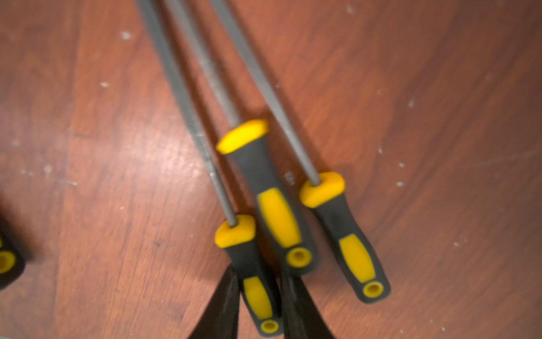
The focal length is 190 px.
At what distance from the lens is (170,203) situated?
0.272ft

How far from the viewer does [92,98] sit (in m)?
0.069

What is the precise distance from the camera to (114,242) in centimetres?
9.0

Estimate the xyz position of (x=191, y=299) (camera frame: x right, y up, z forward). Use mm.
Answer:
(-39, -66, 102)

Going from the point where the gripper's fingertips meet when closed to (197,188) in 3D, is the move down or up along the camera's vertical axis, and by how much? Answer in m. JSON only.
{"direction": "up", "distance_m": 0.042}

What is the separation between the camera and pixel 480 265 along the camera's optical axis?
0.316 feet

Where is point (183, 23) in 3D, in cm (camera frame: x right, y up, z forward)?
(-2.5, 4.3, 6.1)

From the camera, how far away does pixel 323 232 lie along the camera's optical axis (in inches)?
3.46

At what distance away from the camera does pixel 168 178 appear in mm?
79

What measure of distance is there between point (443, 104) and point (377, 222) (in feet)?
0.166

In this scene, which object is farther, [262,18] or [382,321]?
[382,321]

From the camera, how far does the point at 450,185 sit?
8.1 cm

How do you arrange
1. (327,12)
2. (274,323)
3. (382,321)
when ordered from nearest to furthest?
(327,12), (274,323), (382,321)

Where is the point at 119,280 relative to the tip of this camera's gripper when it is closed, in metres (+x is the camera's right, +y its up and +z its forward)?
(-0.075, -0.003, 0.002)

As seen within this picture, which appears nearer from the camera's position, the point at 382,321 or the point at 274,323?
the point at 274,323

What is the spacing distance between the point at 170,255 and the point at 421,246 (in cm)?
12.2

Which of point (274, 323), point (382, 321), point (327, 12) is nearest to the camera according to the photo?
point (327, 12)

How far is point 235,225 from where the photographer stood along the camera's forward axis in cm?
8.0

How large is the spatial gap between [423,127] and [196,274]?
11.8cm

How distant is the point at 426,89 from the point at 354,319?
0.115 metres

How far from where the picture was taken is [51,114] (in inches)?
2.77

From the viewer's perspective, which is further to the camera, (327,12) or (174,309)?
(174,309)

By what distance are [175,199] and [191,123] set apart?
0.109ft

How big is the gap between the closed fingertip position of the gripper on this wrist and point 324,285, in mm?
32

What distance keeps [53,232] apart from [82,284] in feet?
0.101

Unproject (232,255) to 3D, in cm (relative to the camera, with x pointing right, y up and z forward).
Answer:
(-1.3, -3.4, 7.9)

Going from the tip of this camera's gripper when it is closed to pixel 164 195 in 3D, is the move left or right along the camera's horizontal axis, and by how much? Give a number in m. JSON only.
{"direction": "left", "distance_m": 0.043}
